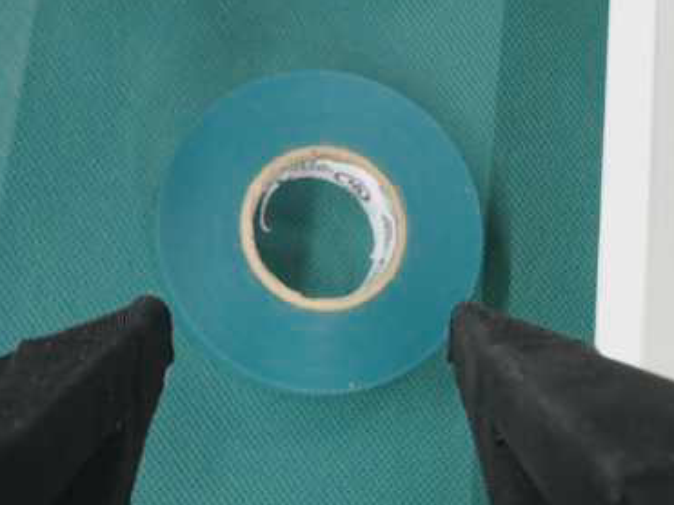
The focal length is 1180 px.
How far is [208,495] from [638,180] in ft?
0.378

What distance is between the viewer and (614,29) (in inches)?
10.10

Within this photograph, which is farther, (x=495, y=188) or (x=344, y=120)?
(x=495, y=188)

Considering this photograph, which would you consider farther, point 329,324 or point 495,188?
point 495,188

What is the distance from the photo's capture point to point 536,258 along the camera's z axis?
284mm

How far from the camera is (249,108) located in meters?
0.257

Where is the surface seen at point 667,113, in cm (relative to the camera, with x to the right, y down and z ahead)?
(8.3, -3.5, 29.7)

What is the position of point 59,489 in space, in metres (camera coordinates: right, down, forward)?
(-0.025, 0.022, 0.107)

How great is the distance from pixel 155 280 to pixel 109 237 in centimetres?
1.4

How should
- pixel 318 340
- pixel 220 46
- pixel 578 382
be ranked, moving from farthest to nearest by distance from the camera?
1. pixel 220 46
2. pixel 318 340
3. pixel 578 382

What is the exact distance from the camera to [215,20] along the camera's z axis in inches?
10.99

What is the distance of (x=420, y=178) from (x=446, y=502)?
0.243 feet

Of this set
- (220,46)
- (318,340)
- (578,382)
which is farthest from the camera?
(220,46)

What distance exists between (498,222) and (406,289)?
0.038 meters

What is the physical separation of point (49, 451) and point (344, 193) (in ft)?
0.584

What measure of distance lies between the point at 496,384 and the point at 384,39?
0.168m

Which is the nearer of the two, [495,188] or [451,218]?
[451,218]

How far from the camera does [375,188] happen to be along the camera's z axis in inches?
10.38

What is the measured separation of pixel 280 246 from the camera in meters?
0.271

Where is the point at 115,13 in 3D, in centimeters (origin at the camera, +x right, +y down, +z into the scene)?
(-5.1, -5.5, 27.5)

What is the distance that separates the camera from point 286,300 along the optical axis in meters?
0.251

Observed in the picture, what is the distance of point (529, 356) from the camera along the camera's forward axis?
0.406 feet

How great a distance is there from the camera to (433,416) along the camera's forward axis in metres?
0.272
